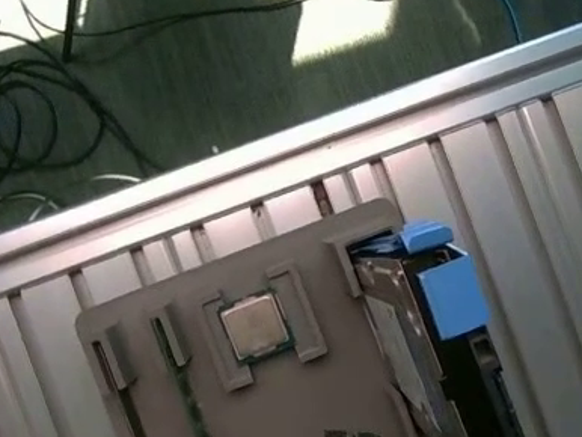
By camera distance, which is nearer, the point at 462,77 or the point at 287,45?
the point at 462,77

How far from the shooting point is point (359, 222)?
36.7cm

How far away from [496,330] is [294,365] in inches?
5.14

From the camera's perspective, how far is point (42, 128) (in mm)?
1222

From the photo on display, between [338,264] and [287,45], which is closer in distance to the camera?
[338,264]

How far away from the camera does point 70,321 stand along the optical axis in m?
0.371

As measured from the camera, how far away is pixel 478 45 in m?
1.233

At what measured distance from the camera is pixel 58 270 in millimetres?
372

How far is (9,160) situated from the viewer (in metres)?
1.219

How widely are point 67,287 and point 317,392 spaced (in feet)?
0.549

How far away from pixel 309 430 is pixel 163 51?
40.38 inches

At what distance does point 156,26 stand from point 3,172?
427 mm

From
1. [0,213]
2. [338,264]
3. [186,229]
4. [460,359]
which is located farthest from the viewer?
[0,213]

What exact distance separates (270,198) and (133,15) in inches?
39.17

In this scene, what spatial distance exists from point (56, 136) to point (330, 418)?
40.73 inches

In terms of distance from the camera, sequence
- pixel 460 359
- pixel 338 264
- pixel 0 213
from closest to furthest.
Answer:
pixel 460 359 → pixel 338 264 → pixel 0 213

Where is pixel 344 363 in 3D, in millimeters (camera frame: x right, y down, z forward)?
(33, 89, 362)

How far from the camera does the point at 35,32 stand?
4.041ft

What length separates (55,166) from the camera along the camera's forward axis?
1217 millimetres

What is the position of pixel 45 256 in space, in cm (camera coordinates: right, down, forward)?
(-15.2, 2.4, 37.4)

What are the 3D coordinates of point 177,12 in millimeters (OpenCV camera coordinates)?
(-233, -422, 1236)

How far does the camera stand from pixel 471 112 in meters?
0.380

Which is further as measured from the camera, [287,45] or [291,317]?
[287,45]
